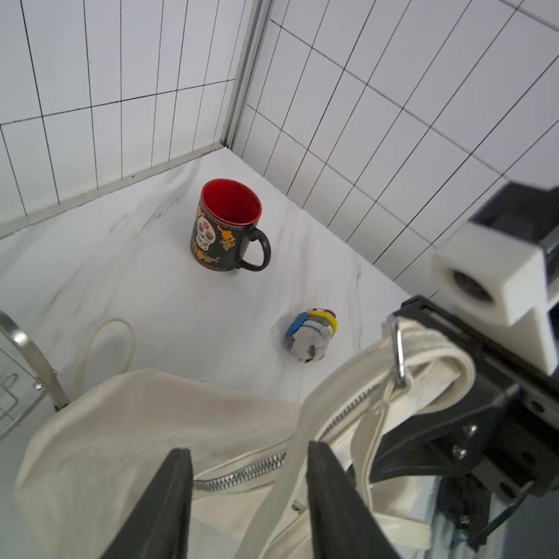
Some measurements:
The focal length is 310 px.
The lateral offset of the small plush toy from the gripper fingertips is 11.4 cm right.
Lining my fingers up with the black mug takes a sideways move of 1.6 cm left.
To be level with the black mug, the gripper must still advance 38.7 cm.
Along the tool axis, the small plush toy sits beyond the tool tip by 32.9 cm.
